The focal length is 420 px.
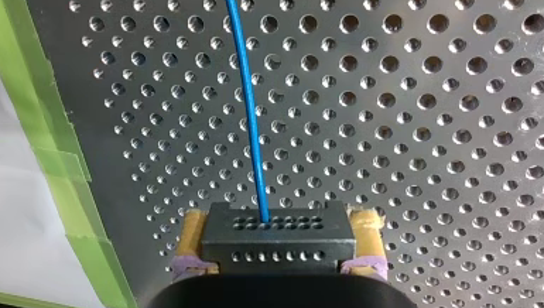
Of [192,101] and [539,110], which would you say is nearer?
[539,110]

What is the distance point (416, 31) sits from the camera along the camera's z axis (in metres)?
0.201

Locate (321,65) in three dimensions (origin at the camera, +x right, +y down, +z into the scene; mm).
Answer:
(26, -46, 223)

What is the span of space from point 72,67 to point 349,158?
177mm

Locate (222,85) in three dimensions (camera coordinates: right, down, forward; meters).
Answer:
(-0.028, -0.039, 0.244)

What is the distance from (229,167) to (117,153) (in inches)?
3.21

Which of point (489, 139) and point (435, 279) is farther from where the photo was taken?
point (435, 279)

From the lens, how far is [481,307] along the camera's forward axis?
298 millimetres

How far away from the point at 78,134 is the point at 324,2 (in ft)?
0.631

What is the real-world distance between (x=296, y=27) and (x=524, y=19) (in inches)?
4.03

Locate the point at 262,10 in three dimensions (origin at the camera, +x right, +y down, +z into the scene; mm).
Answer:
(-5, -71, 214)

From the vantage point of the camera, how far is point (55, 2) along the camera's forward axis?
0.240 metres

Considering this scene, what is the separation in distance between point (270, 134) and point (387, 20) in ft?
0.302

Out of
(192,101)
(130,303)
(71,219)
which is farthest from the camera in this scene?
(130,303)

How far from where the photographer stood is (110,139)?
291 mm

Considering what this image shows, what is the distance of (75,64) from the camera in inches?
10.28

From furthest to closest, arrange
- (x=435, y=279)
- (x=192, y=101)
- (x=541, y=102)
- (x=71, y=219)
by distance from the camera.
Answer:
(x=71, y=219)
(x=435, y=279)
(x=192, y=101)
(x=541, y=102)

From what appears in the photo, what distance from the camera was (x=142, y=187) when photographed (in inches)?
12.24

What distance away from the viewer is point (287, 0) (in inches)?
8.22

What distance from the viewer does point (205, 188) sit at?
0.971 ft

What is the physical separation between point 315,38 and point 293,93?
0.111 ft

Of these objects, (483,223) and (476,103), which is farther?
(483,223)

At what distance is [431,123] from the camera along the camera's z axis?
0.741 feet
